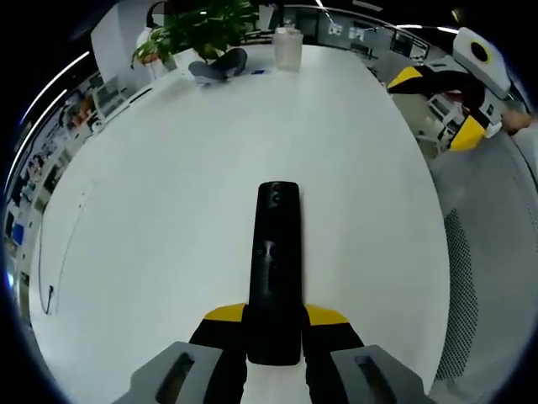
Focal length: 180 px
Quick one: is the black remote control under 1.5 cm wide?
no
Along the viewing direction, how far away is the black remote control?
10.5 cm
